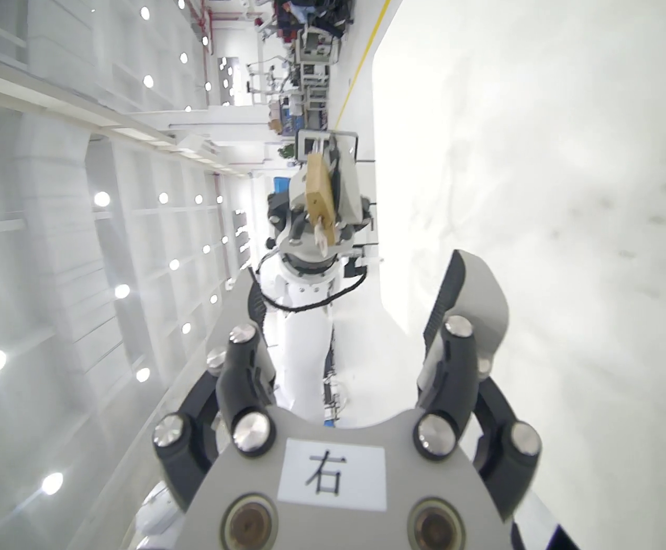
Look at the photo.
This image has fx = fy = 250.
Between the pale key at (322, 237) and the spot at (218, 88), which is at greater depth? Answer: the spot at (218, 88)
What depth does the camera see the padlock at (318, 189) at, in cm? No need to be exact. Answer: The depth is 13 centimeters.
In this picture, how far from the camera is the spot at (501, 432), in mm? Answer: Close to 73 millimeters.
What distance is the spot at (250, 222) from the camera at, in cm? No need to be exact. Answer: That's 571 centimeters.
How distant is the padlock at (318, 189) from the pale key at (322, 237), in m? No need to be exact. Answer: It's about 0.03 meters.
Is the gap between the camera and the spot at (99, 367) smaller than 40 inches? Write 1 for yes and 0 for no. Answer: 0
